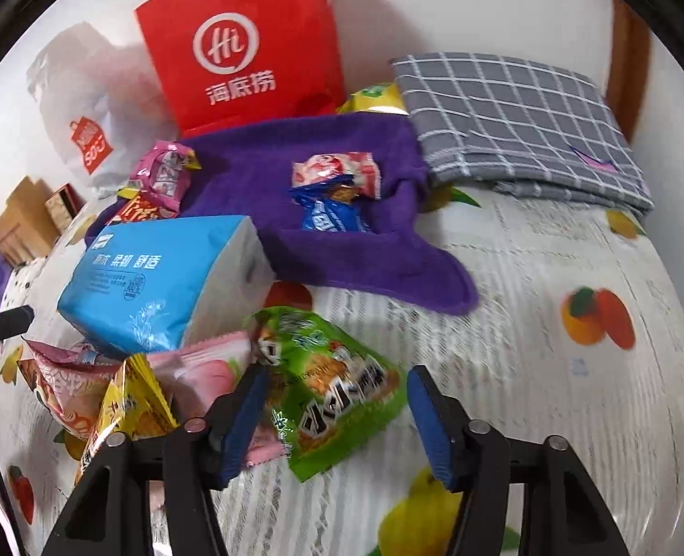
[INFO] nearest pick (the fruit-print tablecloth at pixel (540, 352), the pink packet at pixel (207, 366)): The pink packet.
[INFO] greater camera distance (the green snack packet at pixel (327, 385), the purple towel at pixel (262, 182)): The purple towel.
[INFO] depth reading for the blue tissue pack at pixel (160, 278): 12.2 centimetres.
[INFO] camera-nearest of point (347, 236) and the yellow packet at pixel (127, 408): The yellow packet at pixel (127, 408).
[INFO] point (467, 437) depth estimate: 6.7 centimetres.
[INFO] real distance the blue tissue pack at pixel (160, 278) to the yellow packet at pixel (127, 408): 6.6 centimetres.
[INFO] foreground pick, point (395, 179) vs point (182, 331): Point (182, 331).
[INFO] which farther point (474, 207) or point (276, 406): Point (474, 207).
